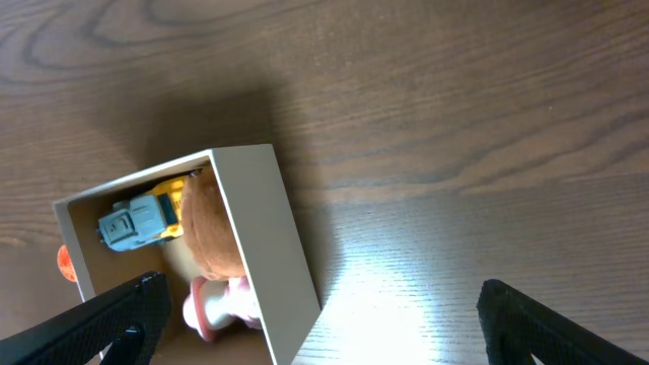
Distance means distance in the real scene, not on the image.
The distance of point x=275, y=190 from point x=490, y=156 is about 19 cm.
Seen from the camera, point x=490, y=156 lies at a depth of 28 cm.
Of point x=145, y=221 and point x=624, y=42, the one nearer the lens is point x=624, y=42.
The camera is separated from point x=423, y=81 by 29 cm.
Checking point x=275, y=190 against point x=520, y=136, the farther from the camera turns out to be point x=275, y=190.
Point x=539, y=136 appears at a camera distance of 27 cm.
